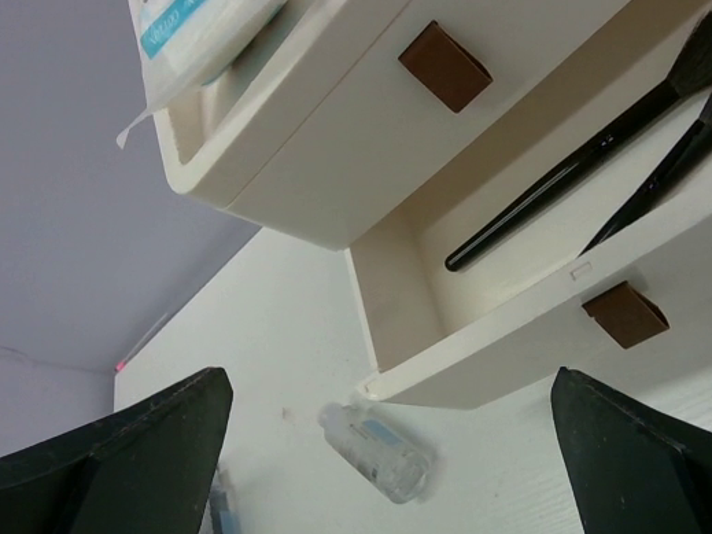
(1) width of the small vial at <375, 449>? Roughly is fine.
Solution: 4 centimetres
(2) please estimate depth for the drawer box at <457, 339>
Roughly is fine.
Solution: 24 centimetres
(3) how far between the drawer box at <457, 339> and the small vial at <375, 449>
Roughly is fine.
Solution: 21 centimetres
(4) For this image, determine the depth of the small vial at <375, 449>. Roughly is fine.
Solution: 42 centimetres
